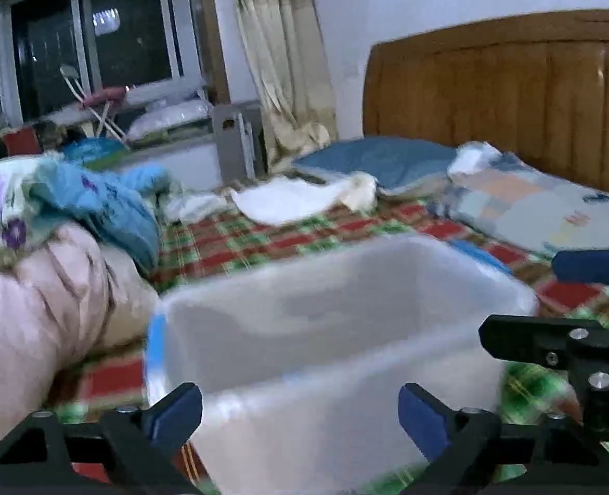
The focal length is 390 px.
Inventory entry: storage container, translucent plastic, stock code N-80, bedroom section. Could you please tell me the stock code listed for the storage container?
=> The stock code listed for the storage container is N-80.
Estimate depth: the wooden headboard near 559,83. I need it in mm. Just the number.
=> 808
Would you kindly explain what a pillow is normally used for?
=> It is normally used to support the head while resting or sleeping.
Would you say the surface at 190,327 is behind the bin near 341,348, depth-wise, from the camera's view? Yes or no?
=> no
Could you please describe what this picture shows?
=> An empty translucent plastic container sits on a bed with a checked cover, surrounded by pillows and rumpled bedding, with dark gripper parts visible at the edges of the view.
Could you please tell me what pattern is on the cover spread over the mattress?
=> A red, green and white plaid
